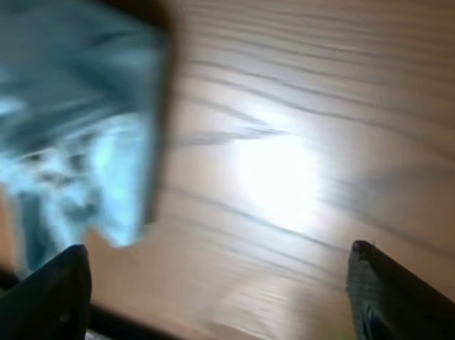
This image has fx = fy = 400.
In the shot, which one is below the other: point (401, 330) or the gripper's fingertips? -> point (401, 330)
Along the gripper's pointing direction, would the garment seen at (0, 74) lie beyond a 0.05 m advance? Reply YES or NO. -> YES
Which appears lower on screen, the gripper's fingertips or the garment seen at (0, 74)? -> the gripper's fingertips
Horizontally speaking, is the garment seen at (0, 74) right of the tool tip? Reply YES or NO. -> NO
